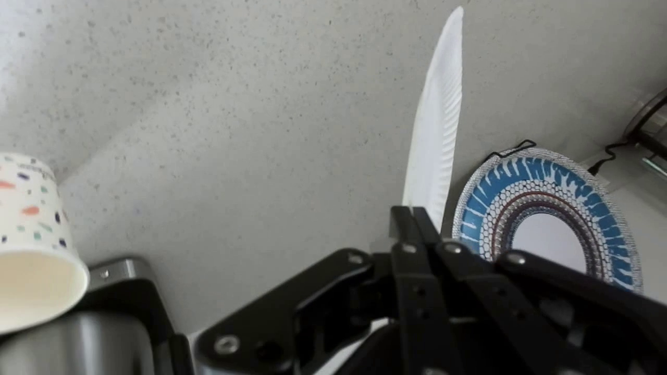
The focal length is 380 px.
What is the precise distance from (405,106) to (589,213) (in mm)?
495

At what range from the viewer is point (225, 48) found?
0.310 m

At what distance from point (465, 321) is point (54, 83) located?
302 mm

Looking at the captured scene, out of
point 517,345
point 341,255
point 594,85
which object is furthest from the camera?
point 594,85

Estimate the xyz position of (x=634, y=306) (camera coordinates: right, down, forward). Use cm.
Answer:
(7.6, 3.0, 9.7)

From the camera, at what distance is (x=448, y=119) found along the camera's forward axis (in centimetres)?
17.7

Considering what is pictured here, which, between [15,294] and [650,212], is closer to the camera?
[15,294]

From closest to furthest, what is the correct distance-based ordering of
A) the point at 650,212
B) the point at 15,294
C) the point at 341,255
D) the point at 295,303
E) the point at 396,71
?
the point at 295,303
the point at 341,255
the point at 15,294
the point at 396,71
the point at 650,212

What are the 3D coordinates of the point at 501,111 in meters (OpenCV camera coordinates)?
(0.262, -0.123, 0.608)

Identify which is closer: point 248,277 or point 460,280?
point 460,280

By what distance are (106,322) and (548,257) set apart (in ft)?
2.307

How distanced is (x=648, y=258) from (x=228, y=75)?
96.8 centimetres

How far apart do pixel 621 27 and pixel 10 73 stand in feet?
2.566

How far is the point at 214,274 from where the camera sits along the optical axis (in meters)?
0.529

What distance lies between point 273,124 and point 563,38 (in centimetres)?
44.8

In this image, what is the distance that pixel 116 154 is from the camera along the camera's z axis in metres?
0.327

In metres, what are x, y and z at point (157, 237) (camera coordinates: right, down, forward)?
(-0.198, 0.055, 0.423)

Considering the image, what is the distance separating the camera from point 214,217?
1.462 ft

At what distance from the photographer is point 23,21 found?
23.3 centimetres

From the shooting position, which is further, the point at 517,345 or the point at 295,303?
the point at 295,303

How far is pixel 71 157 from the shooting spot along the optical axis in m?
0.308

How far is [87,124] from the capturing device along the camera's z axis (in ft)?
0.974

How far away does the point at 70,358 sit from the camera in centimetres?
36.7
